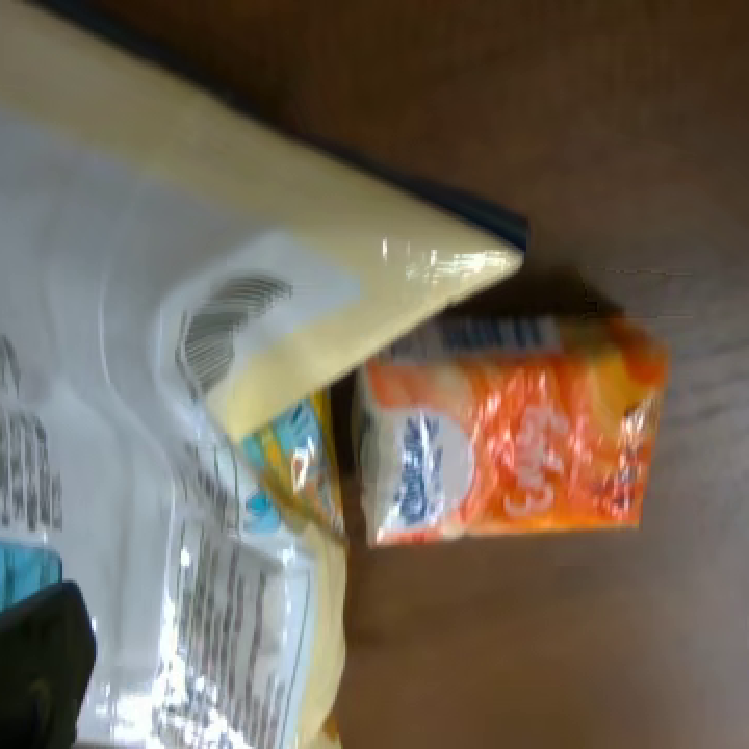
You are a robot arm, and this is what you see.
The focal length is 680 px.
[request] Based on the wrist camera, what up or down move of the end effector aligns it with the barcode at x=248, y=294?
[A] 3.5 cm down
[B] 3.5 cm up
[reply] B
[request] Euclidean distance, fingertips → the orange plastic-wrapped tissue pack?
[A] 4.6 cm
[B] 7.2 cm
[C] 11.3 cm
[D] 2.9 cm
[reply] B
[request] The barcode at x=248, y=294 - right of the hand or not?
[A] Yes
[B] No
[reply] B
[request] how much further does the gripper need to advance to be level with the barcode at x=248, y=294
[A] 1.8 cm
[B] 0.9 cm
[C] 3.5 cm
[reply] C
